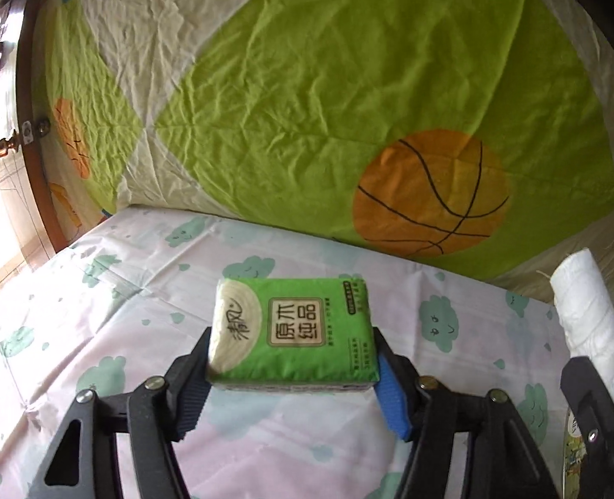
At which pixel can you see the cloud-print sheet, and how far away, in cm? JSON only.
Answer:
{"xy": [101, 315], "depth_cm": 19.4}

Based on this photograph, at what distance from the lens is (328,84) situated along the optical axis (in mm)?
173

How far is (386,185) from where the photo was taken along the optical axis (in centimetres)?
21.3

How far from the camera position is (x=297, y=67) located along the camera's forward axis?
0.170 m

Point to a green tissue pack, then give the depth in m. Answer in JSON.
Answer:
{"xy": [295, 332], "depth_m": 0.098}

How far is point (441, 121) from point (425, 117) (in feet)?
0.043

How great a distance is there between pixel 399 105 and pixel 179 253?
27.8cm

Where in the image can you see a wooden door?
[30, 153]

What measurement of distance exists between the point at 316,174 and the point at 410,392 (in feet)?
0.640

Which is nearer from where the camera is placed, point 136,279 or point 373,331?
point 373,331

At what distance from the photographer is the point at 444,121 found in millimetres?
161

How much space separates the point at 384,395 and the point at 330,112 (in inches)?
7.69

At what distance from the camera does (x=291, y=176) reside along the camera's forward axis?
0.236 metres

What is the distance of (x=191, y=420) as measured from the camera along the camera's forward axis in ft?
0.224

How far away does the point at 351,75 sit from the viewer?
16.3cm

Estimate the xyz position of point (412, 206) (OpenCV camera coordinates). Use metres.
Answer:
(0.095, -0.039, 0.218)

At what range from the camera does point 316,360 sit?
0.298 ft

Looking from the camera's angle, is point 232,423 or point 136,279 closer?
point 232,423

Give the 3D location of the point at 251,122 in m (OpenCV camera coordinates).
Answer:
(-0.048, -0.116, 0.211)

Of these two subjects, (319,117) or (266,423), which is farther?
(319,117)
